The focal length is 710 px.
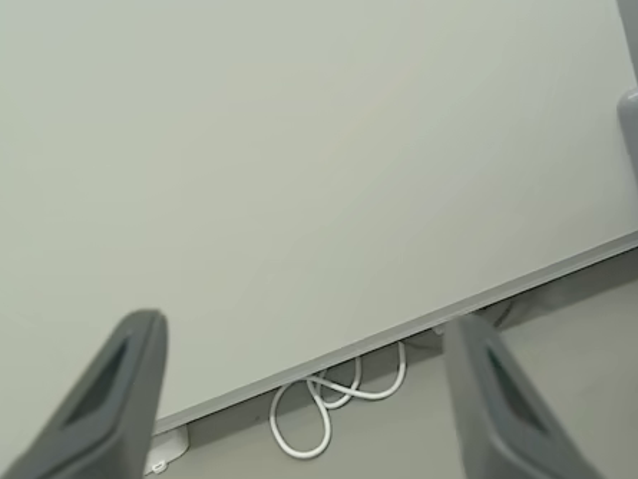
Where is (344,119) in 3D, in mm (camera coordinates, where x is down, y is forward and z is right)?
(-122, 731, 25)

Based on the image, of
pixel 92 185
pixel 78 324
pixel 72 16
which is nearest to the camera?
pixel 72 16

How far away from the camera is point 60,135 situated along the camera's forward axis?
73.1cm

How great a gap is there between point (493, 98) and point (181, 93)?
1.036 ft

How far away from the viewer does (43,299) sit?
82.5cm

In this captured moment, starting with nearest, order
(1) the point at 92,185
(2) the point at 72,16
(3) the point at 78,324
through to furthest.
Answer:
(2) the point at 72,16 < (1) the point at 92,185 < (3) the point at 78,324

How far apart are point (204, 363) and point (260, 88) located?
36.0 centimetres

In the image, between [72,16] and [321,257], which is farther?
[321,257]

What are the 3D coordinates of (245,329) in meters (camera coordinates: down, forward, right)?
(0.110, 0.851, -0.092)

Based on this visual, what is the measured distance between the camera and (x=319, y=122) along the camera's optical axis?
732 millimetres

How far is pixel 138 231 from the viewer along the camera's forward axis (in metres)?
0.785

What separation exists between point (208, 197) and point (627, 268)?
20.63 inches

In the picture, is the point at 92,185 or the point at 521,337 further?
the point at 521,337

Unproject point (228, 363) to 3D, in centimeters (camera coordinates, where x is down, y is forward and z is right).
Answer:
(15.8, 87.7, -11.7)

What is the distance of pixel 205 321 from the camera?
846 mm

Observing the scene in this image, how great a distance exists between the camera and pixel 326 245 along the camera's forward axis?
31.45 inches

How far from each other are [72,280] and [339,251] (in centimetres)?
31.4

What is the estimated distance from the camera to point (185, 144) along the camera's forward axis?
0.739 meters

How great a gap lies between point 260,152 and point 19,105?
247 millimetres

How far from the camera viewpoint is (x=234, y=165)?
0.751 meters

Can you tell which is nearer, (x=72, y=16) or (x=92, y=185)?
(x=72, y=16)

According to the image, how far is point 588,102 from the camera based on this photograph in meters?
0.727

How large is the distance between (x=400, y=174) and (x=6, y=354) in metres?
0.537
